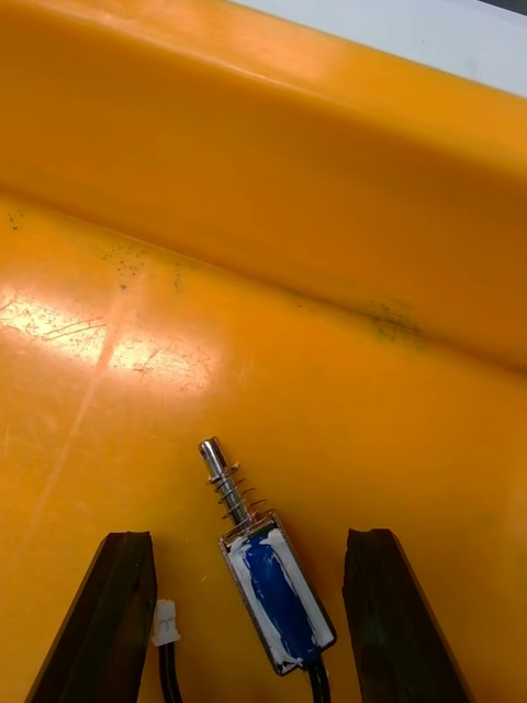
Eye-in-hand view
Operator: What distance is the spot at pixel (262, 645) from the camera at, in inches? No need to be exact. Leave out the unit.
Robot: 4
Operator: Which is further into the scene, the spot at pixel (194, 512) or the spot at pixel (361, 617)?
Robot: spot at pixel (194, 512)
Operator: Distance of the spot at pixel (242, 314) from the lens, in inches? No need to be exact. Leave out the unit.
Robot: 5
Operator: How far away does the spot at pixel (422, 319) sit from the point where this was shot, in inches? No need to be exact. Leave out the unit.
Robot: 5
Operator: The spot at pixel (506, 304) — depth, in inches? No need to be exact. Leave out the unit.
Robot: 4
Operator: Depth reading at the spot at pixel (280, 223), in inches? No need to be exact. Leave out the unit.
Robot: 4
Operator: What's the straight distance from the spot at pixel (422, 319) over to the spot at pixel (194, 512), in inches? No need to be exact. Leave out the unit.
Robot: 3
